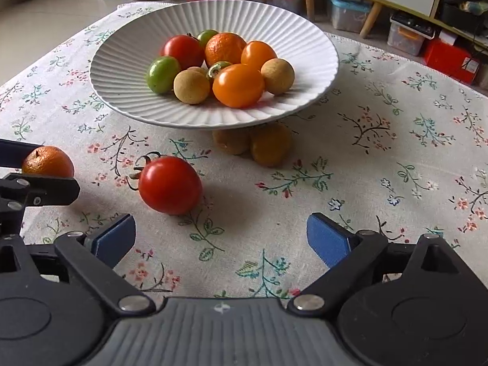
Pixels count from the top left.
Operator: The small tan fruit at pixel (277,72) — how wide is it in reality (centimeters)?
Robot: about 2.3cm
Operator: Can you tell how far the small tan fruit at pixel (277,72) is from the camera (centimeters)?
Robot: about 19.7cm
Operator: I need the actual distance from the small tan fruit at pixel (277,72) to the white ribbed plate at pixel (120,63), not the on-screen one. [centimeters]
Robot: about 13.7cm
Operator: Give me the range from the camera to the flowered cloth at pixel (403,153). [centimeters]
Robot: about 20.8cm
